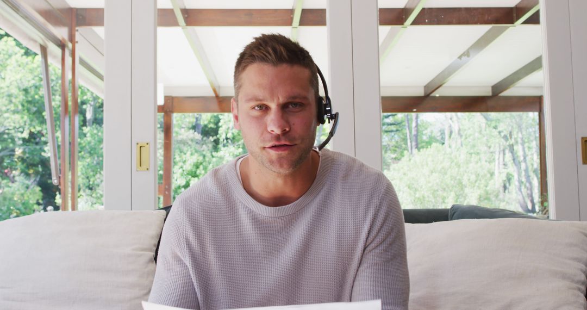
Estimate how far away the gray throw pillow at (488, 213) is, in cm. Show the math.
Edge pixels: (448, 219), (537, 217)
True size ≈ 35.7 cm
Size in pixels = sqrt((537 - 448)^2 + (219 - 217)^2) = 89 px
Focal length ≈ 530 px
Distance from the camera = focal length * true size / size in pixels = 530 * 35.7 / 89 = 212.6 cm
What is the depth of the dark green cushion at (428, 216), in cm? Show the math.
Edge pixels: (403, 216), (448, 215)
True size ≈ 19.2 cm
Size in pixels = sqrt((448 - 403)^2 + (216 - 215)^2) = 45 px
Distance from the camera = focal length * true size / size in pixels = 530 * 19.2 / 45 = 226.1 cm
